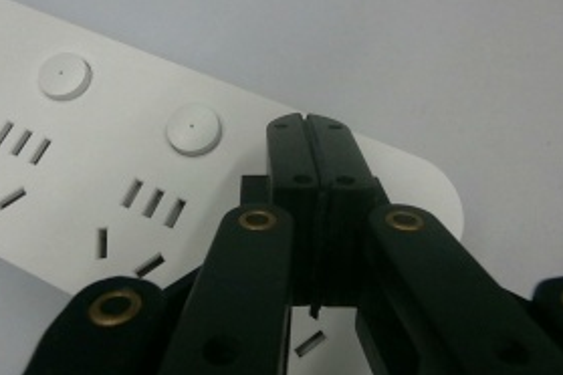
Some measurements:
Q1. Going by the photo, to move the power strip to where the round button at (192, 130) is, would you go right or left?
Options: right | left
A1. right

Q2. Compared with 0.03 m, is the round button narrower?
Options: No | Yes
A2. Yes

